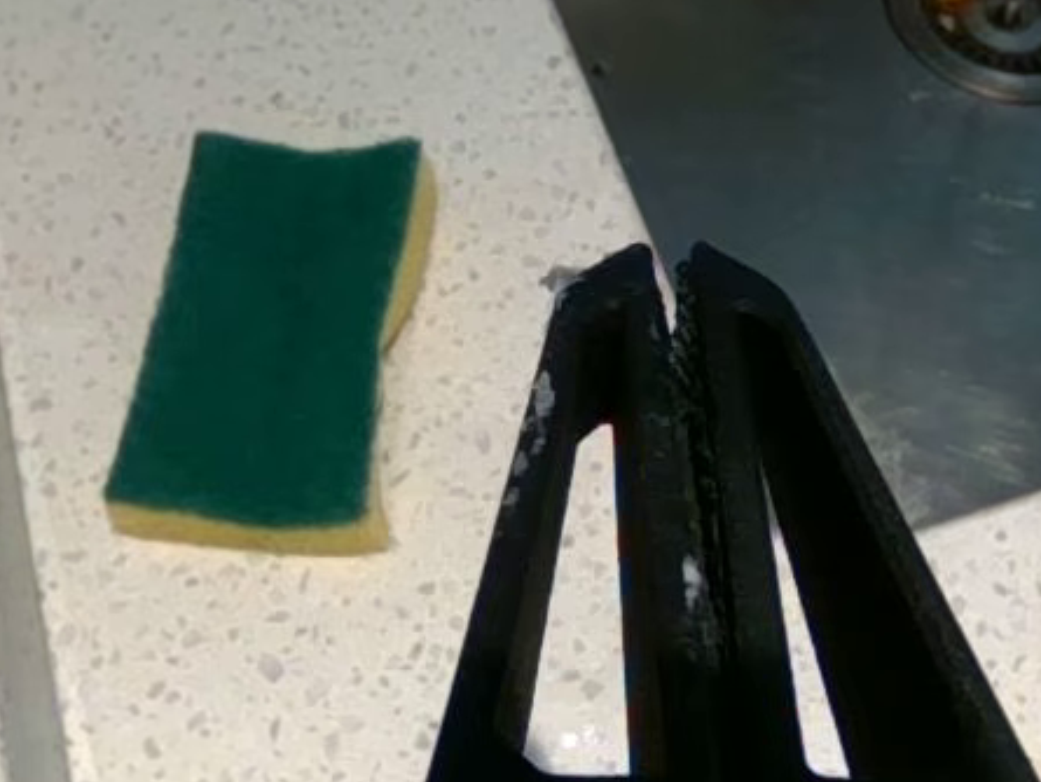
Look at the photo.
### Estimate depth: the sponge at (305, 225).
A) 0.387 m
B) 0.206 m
A

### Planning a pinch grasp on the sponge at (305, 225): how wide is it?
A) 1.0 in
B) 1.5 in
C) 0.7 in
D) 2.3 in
D

